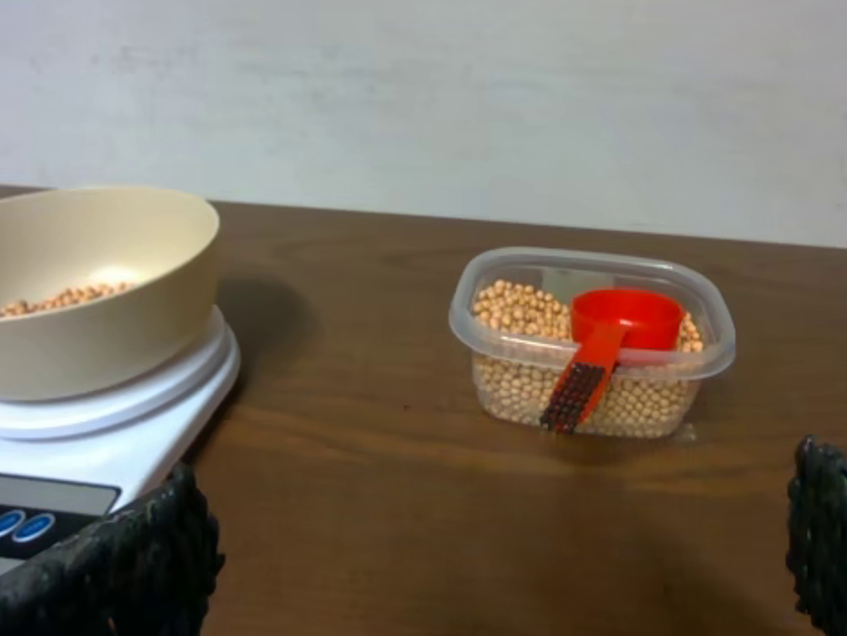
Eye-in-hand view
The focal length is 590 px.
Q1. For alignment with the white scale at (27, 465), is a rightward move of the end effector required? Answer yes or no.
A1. no

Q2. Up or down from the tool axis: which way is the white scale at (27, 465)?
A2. down

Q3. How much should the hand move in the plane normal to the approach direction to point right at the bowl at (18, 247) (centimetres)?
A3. left: 29.2 centimetres and down: 4.4 centimetres

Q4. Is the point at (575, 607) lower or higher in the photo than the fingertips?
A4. lower

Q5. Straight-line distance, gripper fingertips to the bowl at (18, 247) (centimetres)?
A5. 40.0 centimetres

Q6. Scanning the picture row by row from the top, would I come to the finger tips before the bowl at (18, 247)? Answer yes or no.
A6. no

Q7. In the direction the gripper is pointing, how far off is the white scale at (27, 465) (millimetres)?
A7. 153 millimetres

